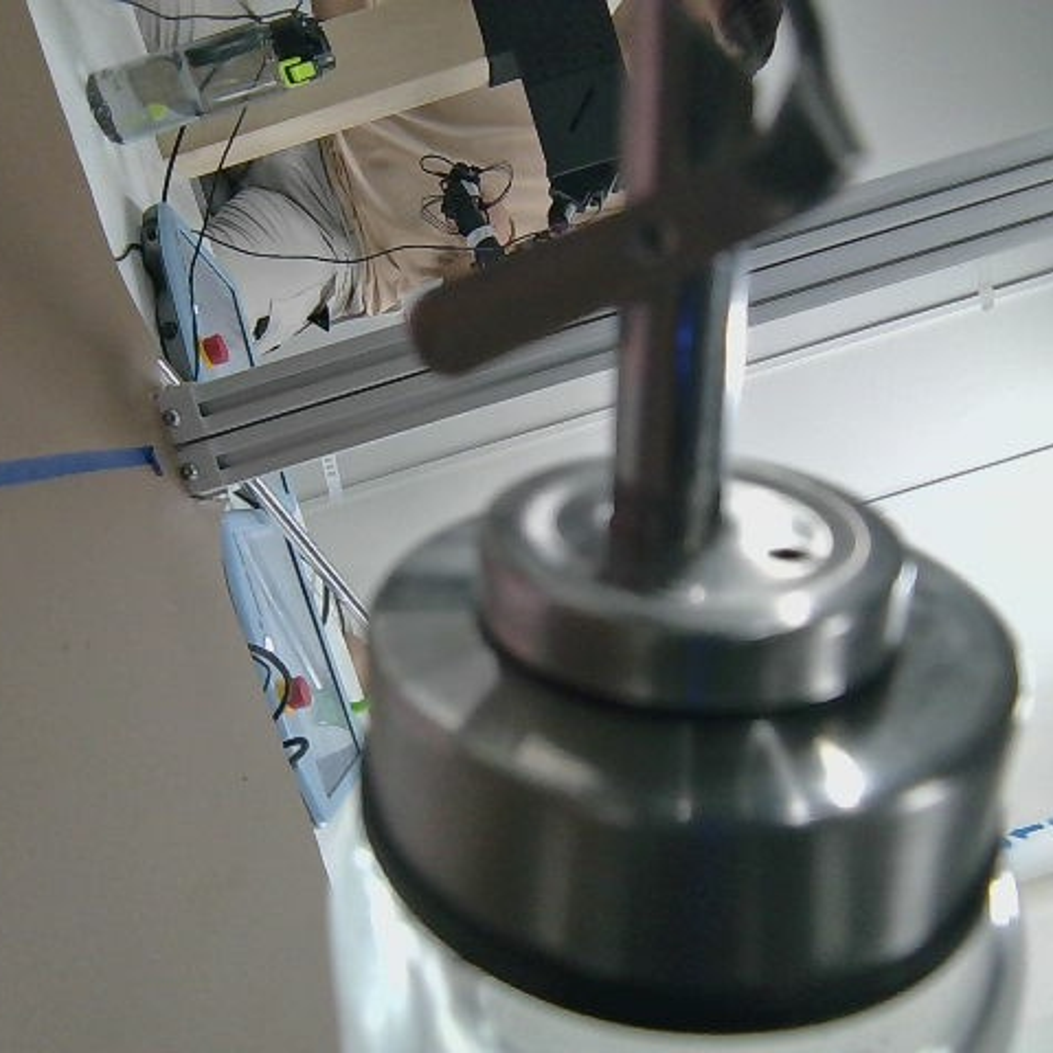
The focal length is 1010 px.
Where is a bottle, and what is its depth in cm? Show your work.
Position in the image: (145, 97)
Endpoints: (95, 114), (324, 37)
Apparent span = sqrt((324 - 95)**2 + (114 - 37)**2) = 242 px
Real span ~ 23.6 cm
Depth = focal length * real span / apparent span = 1010 * 23.6 / 242 = 98.5 cm
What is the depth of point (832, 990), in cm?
14.4
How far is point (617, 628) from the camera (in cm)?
14.9
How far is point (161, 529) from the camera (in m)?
0.554
